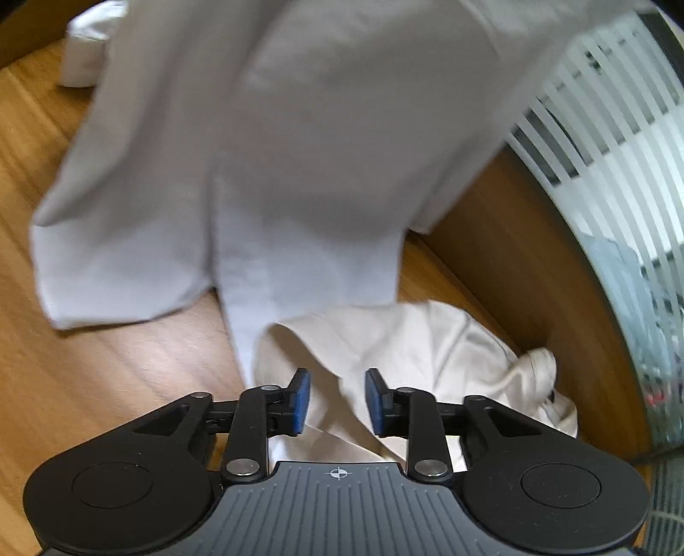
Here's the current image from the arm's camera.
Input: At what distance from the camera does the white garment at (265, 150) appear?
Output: approx. 6.2 inches
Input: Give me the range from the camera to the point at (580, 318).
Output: approx. 12.0 inches
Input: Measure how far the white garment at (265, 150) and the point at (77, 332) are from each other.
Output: approx. 5.5 inches
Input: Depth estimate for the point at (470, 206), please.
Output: approx. 11.6 inches
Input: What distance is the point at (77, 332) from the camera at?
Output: approx. 4.6 inches
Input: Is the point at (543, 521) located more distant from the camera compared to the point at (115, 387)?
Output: no
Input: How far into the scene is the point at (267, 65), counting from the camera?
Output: approx. 4.9 inches
